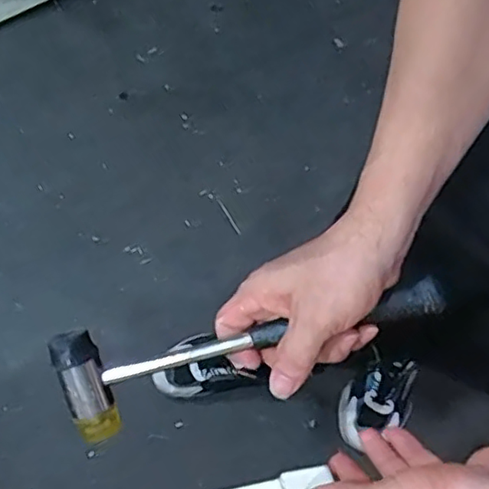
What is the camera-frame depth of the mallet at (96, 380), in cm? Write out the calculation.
Edge pixels: (72, 416), (432, 279)
True size parallel to the image plane ≈ 28.0 cm
Size in the image = √((432 − 72)² + (416 − 279)²) = 385 px
Focal length ≈ 610 px
Distance = focal length × true size ÷ size in the image = 610 × 28.0 ÷ 385 = 44.4 cm
